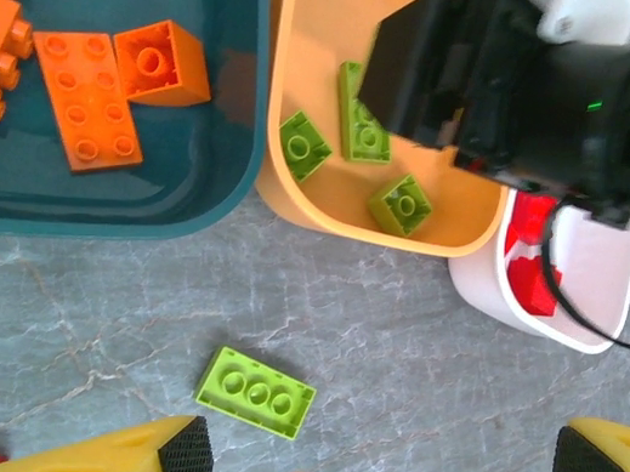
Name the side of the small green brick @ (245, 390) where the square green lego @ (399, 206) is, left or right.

right

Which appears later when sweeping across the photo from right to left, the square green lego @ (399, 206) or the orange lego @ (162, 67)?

the orange lego

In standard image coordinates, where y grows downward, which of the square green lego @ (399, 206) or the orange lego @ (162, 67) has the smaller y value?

the orange lego

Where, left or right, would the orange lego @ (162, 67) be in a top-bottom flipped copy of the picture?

left

